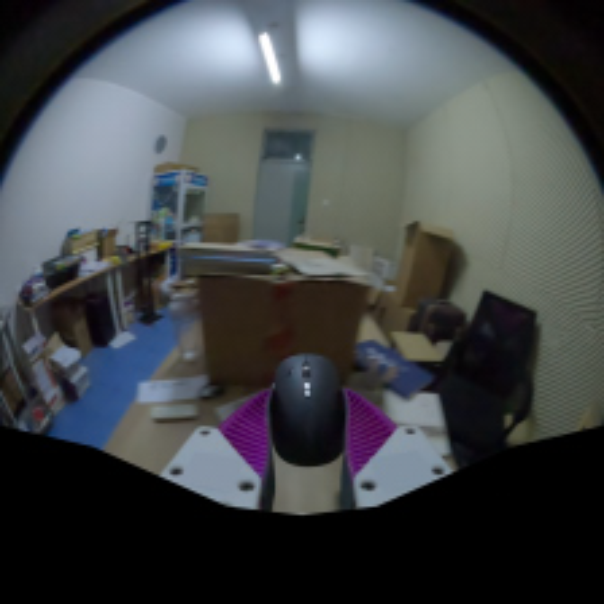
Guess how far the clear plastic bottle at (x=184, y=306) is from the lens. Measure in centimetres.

60.4 cm

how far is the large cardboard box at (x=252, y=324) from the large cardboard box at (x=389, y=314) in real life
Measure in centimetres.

209.9 cm

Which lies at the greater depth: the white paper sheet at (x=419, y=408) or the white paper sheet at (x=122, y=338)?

The white paper sheet at (x=122, y=338)

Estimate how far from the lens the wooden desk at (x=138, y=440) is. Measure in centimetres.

34.7 cm

